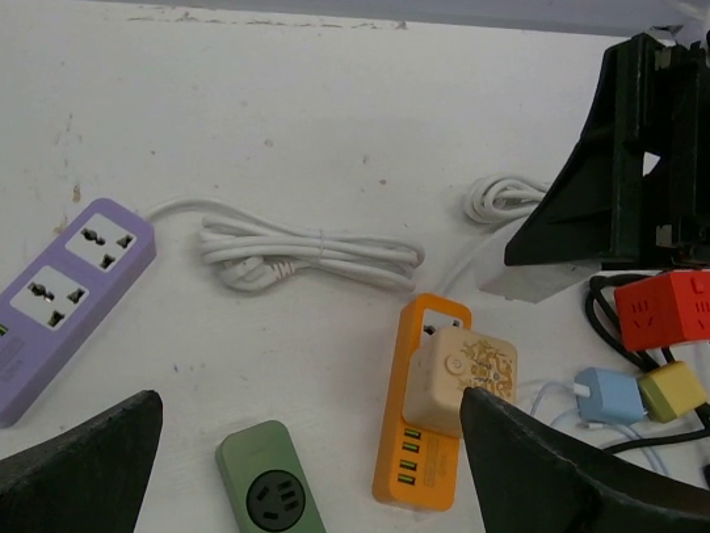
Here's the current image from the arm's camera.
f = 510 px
Prompt: in this photo, which way does the purple power strip at (x=15, y=347) have to slide to end up at the orange plastic power strip at (x=415, y=477): right or left?
[1] right
[2] left
Response: [1]

Prompt: Moving 220 mm along the pointing direction, do the gripper's fingertips overshoot the purple power strip at (x=15, y=347)?
[1] No
[2] Yes
Response: [2]

Prompt: Which way, up or down in the image, would the purple power strip at (x=15, y=347) have to slide to end up at the orange plastic power strip at (x=415, y=477)?
[1] down
[2] up
Response: [1]

